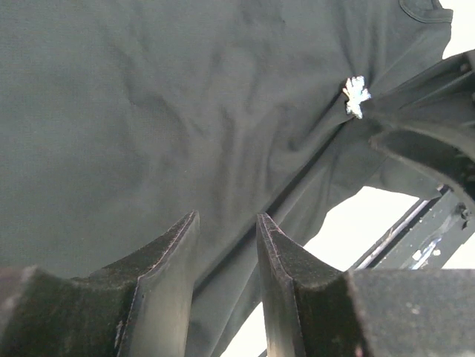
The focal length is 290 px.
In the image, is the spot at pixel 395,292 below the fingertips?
yes
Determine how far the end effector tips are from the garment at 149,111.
roughly 101 millimeters
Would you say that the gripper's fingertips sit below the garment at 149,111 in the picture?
yes
